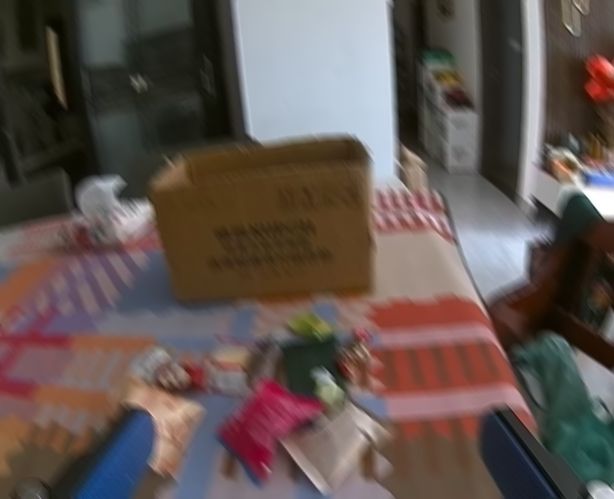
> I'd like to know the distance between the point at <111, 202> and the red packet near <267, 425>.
57.3 cm
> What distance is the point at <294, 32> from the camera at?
136.2 cm
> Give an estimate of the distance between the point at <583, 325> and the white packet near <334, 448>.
46.1 cm
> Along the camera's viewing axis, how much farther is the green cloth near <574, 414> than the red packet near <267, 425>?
13.4 cm
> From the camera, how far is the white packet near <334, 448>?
23.6 cm
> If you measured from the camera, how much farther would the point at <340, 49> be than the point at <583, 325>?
91.2 cm
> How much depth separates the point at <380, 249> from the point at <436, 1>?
327.0 cm
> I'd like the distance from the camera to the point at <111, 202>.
66.1 cm
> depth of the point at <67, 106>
305.4 cm
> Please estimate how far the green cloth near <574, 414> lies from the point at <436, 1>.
481.5 cm
